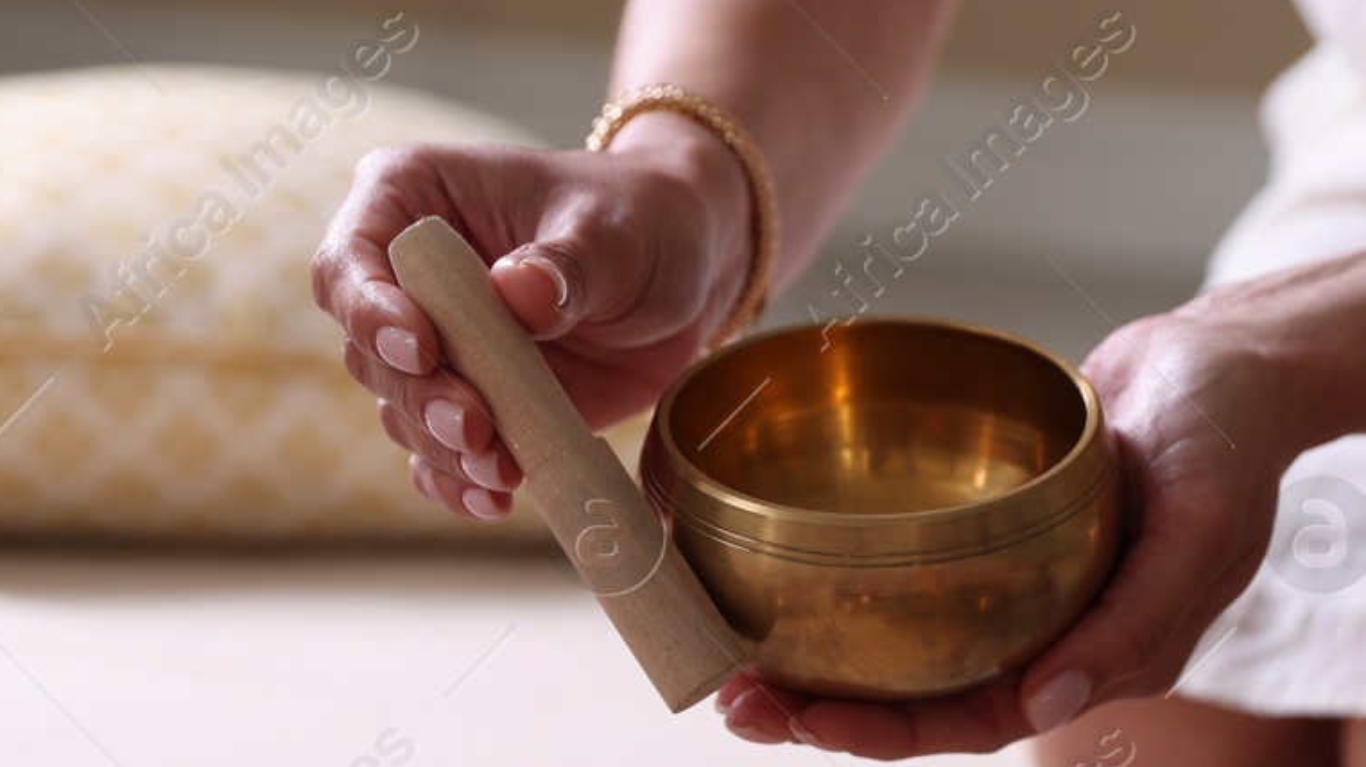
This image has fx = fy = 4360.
I want to know how far point (855, 698) is from the camera.
Answer:
1143 millimeters
I want to know how far the wooden mallet at (572, 470) is from the camera.
Answer:
1113 millimeters
I want to know how far point (1318, 341) is from the camera.
Answer:
1201 millimeters
I want to know how far point (780, 411) is from the camera.
Answer:
1190 millimeters
I want to know how far point (1114, 611) is from the camera.
Answer:
1138 millimeters
